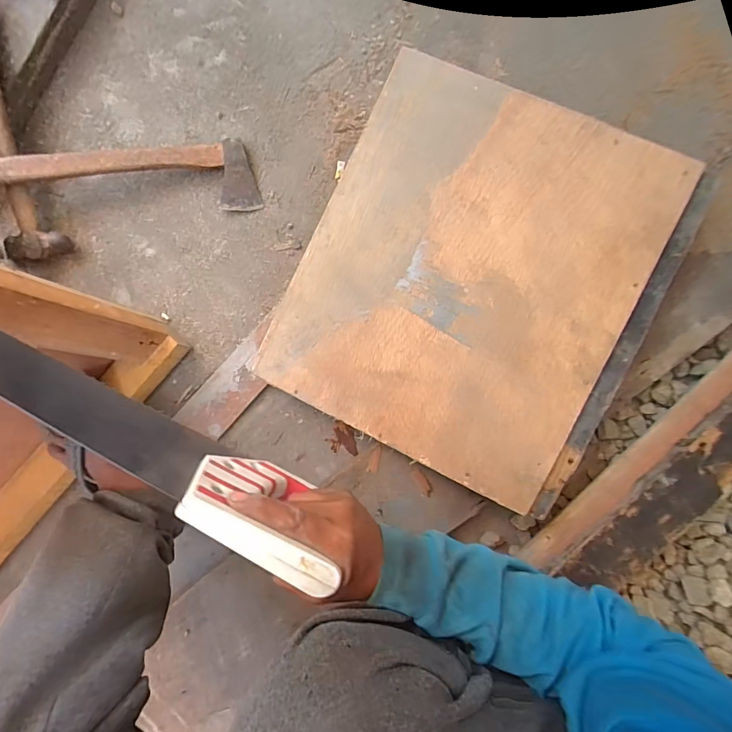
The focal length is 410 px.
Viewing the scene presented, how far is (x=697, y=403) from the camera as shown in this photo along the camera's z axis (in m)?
0.570

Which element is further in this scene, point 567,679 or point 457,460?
point 457,460

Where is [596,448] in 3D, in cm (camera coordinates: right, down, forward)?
(35.6, 12.8, 62.9)

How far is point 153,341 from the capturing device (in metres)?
0.563

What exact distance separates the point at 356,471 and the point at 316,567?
29.5 centimetres

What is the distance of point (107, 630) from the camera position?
0.400 metres

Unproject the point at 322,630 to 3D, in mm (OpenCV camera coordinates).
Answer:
(-26, 162, 249)

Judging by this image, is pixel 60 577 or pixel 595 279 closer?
pixel 60 577

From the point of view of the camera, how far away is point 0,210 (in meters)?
0.577

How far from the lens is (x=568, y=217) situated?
509 mm

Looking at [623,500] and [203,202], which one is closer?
[623,500]

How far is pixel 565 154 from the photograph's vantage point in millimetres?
509

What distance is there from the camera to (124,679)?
37.6cm

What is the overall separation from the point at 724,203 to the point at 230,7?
752 mm

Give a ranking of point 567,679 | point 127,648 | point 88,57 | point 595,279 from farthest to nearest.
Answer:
point 88,57, point 595,279, point 127,648, point 567,679

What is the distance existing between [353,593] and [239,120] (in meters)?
0.641

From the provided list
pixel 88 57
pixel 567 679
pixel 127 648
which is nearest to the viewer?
pixel 567 679

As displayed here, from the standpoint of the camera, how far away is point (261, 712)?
8.04 inches

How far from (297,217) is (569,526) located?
0.596 meters

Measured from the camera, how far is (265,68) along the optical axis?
1.965ft

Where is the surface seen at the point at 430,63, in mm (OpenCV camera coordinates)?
(86, -399, 535)

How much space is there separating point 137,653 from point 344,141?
2.222 ft

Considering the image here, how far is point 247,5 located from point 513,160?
0.450 meters
